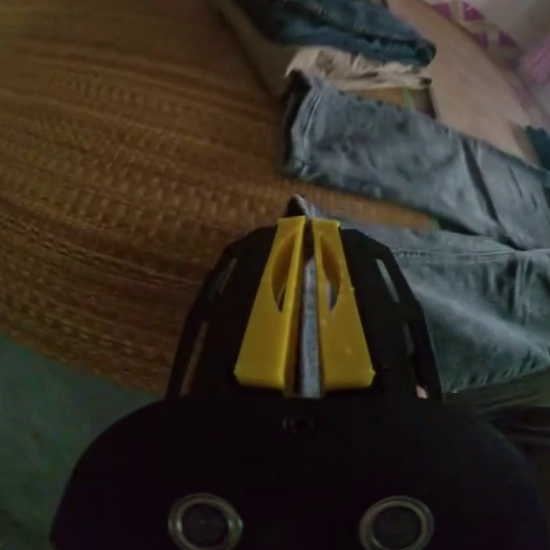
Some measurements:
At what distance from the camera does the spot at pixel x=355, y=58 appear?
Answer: Estimated at 360 millimeters.
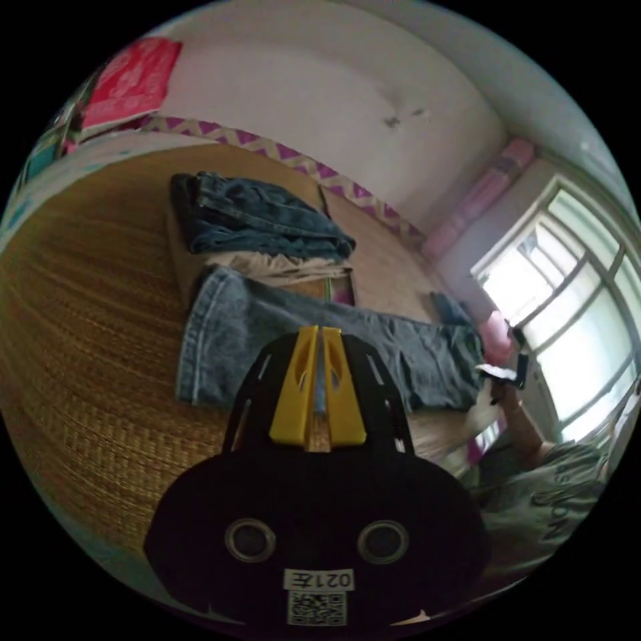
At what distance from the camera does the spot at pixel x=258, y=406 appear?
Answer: Estimated at 71 millimeters.
